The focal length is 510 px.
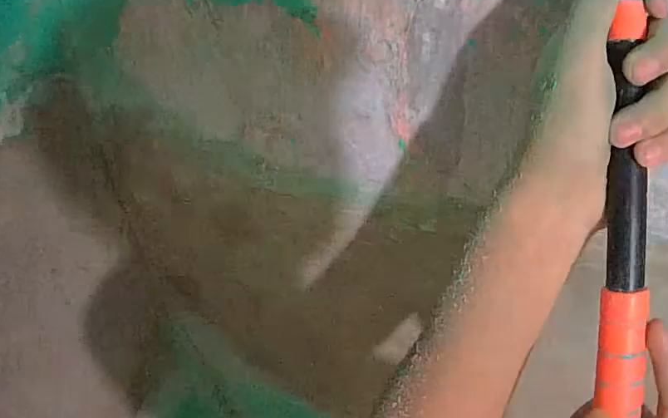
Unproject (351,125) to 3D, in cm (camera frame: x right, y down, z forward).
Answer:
(1.2, -6.3, 38.5)

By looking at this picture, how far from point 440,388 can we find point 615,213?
13.8cm

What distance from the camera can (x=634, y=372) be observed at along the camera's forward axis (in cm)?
20.7

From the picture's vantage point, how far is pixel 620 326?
0.679ft

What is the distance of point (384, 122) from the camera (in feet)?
1.213

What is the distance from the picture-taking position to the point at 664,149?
189 millimetres

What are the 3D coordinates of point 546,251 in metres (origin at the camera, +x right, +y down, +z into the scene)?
(0.101, 0.022, 0.231)

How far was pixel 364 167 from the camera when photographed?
1.334 feet

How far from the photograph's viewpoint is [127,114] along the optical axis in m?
0.495

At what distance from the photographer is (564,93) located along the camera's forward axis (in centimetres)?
19.5

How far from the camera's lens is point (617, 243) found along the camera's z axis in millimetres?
208

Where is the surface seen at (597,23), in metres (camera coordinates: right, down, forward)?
(0.111, -0.081, 0.189)

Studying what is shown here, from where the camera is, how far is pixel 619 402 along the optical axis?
0.206 m
